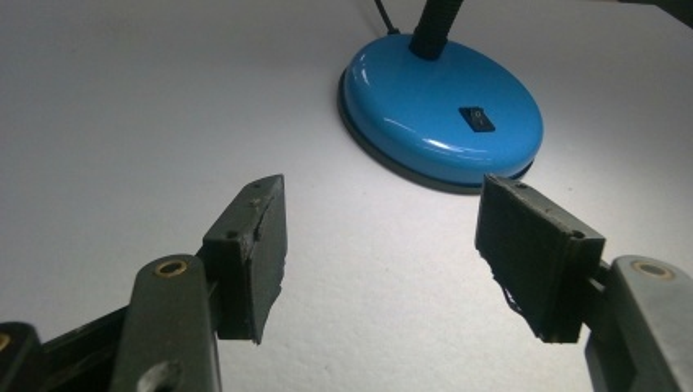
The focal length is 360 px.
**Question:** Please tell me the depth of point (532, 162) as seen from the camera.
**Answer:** 23.8cm

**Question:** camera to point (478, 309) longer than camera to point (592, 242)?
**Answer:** Yes

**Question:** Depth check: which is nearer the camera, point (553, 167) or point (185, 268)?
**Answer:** Point (185, 268)

